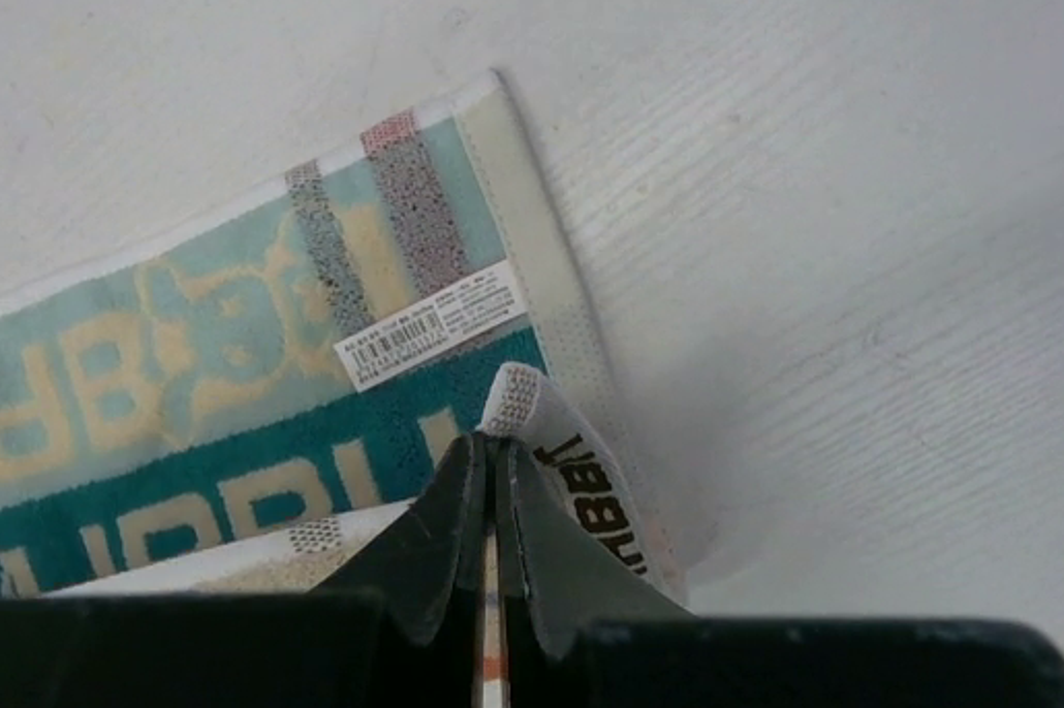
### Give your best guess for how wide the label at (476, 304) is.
Looks like 0.6 inches.

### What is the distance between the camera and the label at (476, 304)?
Its depth is about 8.7 inches.

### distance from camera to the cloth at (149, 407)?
Looks like 9.9 inches.

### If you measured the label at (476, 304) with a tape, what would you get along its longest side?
I'd guess 2.2 inches.

